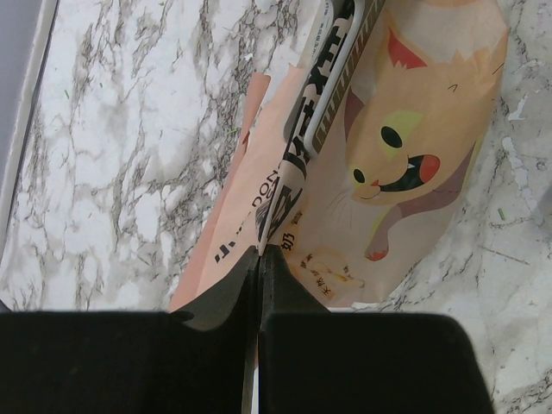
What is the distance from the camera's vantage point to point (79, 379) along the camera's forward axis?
3.0 cm

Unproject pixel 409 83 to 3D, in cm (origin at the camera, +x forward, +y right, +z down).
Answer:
(15.9, 6.2, -6.1)

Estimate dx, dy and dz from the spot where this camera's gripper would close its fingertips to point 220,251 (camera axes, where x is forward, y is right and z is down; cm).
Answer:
(2.4, -2.3, 0.2)

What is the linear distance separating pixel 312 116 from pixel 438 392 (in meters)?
0.110

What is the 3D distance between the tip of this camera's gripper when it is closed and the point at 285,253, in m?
0.010

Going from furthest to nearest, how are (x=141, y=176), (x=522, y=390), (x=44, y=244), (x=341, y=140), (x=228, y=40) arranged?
(x=44, y=244)
(x=141, y=176)
(x=228, y=40)
(x=522, y=390)
(x=341, y=140)

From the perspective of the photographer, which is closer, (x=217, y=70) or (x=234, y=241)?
(x=234, y=241)

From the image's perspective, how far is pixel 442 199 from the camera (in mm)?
190

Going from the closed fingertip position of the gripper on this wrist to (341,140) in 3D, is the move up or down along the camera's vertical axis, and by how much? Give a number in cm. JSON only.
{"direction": "up", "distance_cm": 5.2}

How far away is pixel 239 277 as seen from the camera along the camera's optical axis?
0.103m

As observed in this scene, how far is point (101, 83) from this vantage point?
1.321 ft

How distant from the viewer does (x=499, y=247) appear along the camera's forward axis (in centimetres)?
23.6

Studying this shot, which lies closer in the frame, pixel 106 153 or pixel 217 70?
pixel 217 70

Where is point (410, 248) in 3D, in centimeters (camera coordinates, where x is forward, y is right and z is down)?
(19.4, 7.6, 2.1)

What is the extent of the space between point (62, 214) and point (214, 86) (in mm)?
283

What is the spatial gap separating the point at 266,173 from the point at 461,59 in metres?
0.107

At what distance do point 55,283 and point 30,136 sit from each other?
0.209 meters

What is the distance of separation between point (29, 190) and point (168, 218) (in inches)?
10.41

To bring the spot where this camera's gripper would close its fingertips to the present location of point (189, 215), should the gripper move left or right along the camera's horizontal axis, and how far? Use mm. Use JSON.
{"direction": "left", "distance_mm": 87}

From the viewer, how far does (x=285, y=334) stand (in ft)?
0.105

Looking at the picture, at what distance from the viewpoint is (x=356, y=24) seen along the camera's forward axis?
12.7 cm

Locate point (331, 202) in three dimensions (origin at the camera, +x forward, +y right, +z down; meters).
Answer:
(0.165, 0.026, -0.005)

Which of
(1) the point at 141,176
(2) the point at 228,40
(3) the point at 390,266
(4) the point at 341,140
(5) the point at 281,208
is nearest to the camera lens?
(5) the point at 281,208

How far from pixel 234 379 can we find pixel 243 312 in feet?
0.057

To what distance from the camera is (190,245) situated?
13.99 inches

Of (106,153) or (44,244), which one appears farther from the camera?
(44,244)

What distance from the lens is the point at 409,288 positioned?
264 millimetres
